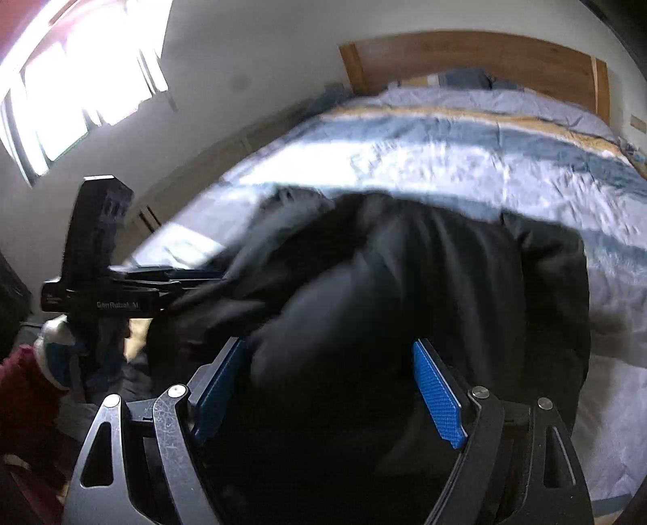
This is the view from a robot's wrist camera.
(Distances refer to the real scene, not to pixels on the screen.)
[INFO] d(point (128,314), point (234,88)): 162cm
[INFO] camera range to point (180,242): 59cm
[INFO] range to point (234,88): 115cm
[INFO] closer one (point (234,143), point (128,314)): Point (128,314)
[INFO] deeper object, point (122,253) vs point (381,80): Point (381,80)
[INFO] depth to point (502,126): 65cm
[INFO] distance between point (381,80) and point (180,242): 154cm
